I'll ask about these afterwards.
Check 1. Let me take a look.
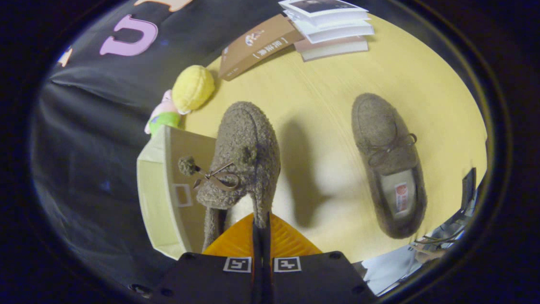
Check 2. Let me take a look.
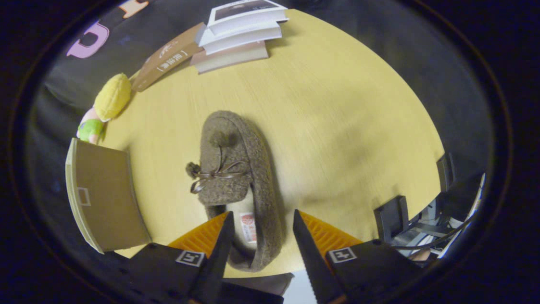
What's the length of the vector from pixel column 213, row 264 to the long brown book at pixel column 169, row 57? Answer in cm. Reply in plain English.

approx 45.6 cm

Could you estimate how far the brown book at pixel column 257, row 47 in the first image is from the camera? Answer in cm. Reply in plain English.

It's about 32.4 cm away.

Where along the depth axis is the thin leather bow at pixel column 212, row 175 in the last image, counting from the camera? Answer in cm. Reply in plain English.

16.0 cm.

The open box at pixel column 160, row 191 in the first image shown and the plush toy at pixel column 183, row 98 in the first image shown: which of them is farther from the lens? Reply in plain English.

The plush toy, I'd say.

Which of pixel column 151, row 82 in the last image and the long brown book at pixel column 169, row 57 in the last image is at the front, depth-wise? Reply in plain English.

The nearer one is the long brown book at pixel column 169, row 57 in the last image.

